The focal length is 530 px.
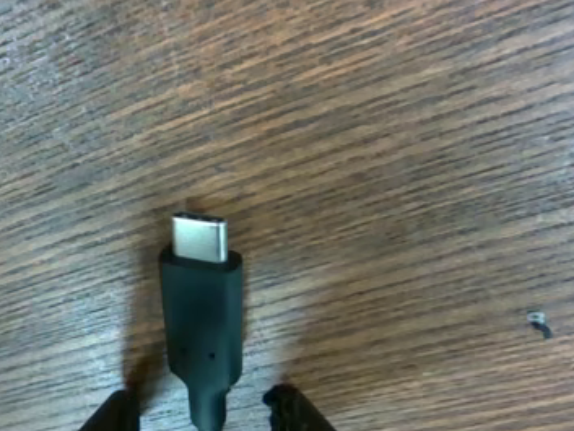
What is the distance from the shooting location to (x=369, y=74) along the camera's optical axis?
0.071m

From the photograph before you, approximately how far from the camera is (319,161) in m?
0.076

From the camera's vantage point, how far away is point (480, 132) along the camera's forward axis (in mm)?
75

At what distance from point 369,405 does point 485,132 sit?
53mm

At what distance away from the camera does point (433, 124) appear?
0.074 m

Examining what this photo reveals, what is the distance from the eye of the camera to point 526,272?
8.6 cm

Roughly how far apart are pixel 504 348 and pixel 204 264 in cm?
5.2

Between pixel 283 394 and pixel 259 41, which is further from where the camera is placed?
pixel 283 394

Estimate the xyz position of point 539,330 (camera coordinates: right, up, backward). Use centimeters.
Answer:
(4.0, -1.9, -9.1)

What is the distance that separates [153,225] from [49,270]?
0.068 ft

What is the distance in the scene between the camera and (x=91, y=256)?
82mm

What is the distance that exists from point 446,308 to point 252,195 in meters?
0.037

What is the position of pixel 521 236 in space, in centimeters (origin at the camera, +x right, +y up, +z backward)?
(3.4, -0.3, -8.3)

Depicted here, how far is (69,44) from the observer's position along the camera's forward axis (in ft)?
0.220

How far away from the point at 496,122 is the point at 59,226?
0.214 ft

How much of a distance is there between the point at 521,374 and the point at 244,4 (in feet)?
0.248

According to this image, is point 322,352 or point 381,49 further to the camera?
point 322,352

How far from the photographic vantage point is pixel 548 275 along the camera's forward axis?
0.086m

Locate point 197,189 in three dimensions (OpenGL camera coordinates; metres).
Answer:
(-0.013, 0.004, -0.077)

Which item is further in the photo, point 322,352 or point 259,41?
point 322,352

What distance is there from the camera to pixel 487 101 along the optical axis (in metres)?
0.073
